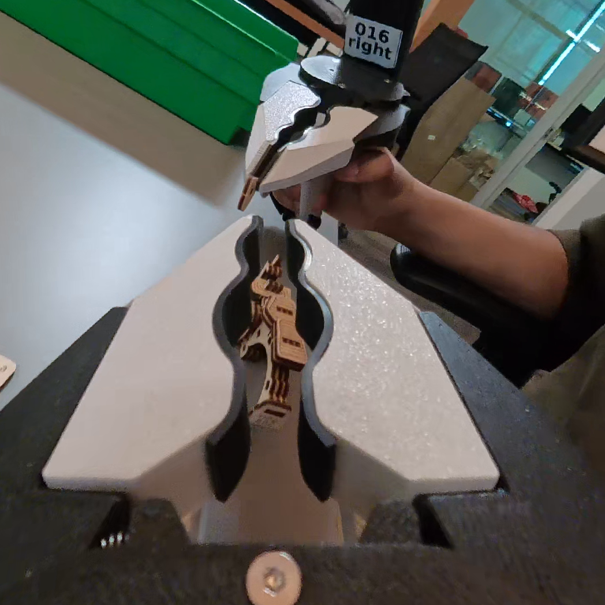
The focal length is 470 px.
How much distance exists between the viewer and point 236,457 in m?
0.078

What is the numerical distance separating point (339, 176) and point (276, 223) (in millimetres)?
102

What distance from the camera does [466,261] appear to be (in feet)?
1.326

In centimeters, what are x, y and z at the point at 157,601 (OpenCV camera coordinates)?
(-1.5, 3.1, 5.1)

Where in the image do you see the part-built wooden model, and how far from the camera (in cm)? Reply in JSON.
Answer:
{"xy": [272, 335], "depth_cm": 21.1}

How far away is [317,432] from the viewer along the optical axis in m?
0.073

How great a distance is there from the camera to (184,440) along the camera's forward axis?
2.76 inches

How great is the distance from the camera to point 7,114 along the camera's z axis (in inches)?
11.37

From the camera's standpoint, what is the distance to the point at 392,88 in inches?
11.93

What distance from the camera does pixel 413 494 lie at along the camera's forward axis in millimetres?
66

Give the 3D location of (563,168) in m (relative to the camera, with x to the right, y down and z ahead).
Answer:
(2.457, -1.290, 4.412)

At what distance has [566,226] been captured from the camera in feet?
9.355
